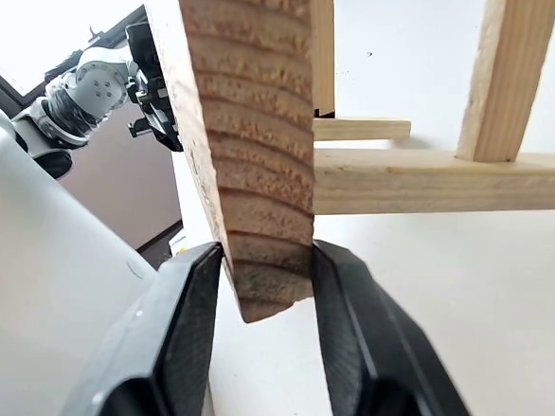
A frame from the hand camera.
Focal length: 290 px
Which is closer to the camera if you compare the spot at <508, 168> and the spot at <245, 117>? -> The spot at <245, 117>.
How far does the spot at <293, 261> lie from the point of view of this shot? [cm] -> 9.5cm.
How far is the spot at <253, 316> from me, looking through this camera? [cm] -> 10.3cm.
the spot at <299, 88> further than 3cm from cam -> Yes.
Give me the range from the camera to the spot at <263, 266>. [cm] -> 9.4cm.
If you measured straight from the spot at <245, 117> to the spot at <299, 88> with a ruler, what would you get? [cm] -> 1.6cm.
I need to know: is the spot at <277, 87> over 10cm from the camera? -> No.
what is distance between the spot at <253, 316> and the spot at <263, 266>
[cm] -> 2.2cm.
